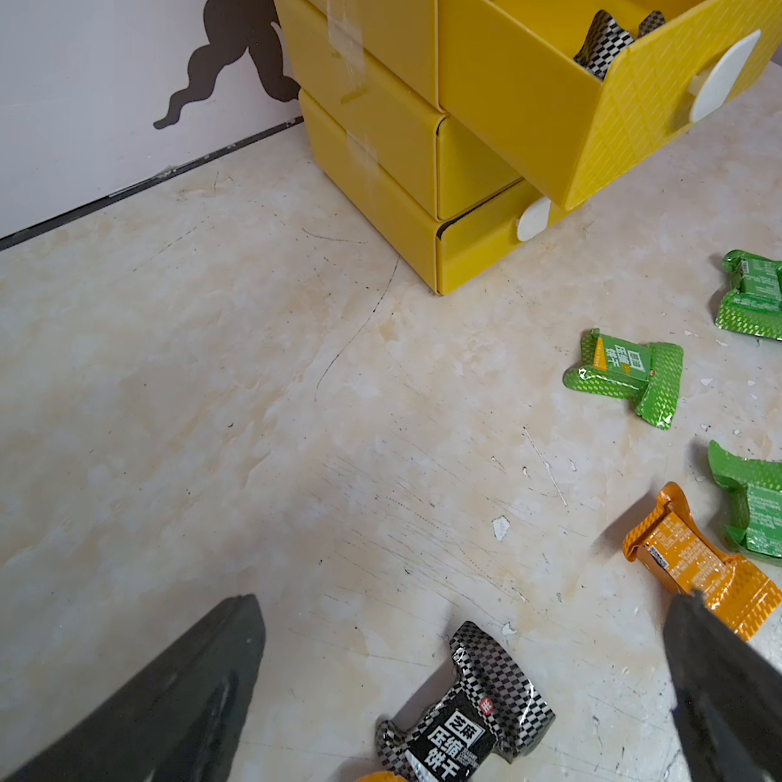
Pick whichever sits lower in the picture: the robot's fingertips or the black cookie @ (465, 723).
The black cookie @ (465, 723).
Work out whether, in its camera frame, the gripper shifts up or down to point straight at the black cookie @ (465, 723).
down
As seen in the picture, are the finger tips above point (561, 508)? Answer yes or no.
No.
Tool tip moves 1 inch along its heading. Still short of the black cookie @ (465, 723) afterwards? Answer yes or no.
Yes.
